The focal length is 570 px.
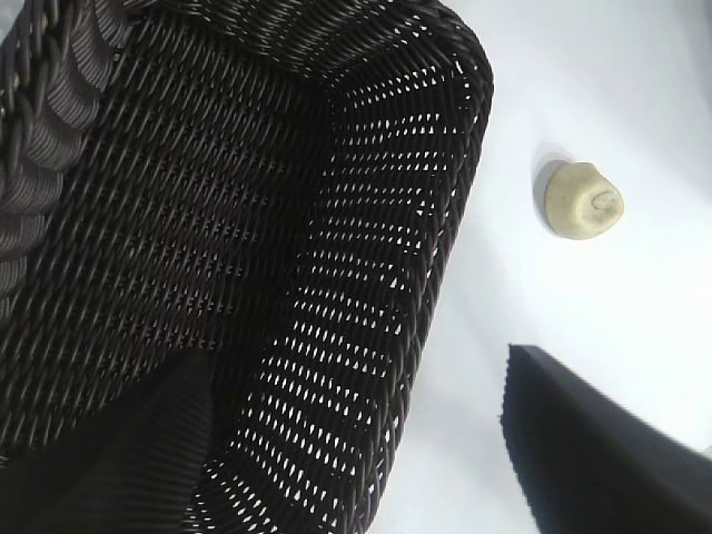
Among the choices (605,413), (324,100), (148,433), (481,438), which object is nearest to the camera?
(148,433)

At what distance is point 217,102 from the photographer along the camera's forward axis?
1.005 ft

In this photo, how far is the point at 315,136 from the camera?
337 millimetres

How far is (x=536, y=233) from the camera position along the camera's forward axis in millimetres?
435

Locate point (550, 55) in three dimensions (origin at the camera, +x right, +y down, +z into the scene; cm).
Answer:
(13.8, -14.5, 42.6)

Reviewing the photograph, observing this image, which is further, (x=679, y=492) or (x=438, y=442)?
(x=438, y=442)

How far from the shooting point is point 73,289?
27.6cm

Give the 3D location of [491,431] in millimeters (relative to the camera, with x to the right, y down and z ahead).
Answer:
(95, 133, 427)

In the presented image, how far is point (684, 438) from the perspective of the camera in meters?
0.562

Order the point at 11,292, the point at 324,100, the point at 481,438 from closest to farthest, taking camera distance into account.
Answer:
the point at 11,292 → the point at 324,100 → the point at 481,438

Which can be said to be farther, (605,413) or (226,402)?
(226,402)

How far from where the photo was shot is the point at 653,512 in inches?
3.15

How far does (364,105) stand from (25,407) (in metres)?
0.230

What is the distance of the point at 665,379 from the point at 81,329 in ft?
1.632

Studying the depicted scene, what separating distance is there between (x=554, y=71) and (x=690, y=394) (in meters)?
0.349

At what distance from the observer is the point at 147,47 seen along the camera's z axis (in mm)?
286

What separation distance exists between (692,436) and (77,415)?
55.4 cm

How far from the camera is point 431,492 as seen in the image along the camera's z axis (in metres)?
0.401

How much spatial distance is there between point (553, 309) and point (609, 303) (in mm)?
68

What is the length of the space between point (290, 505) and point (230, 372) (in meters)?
0.085

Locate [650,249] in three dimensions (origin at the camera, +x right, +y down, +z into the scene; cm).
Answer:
(25.3, -0.1, 50.9)

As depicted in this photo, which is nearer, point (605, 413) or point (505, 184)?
point (605, 413)

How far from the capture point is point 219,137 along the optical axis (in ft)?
1.010
